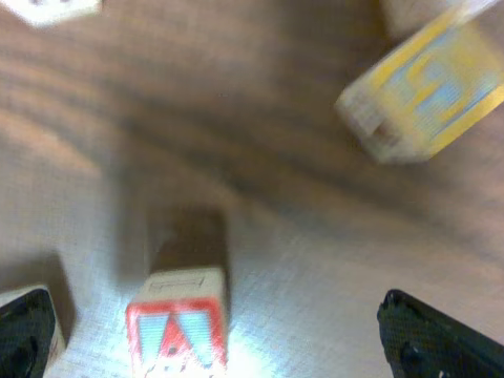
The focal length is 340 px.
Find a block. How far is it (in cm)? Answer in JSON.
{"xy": [443, 80], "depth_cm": 9.7}
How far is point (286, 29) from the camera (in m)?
0.129
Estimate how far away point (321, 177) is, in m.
0.131
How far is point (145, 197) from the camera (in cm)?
13.6
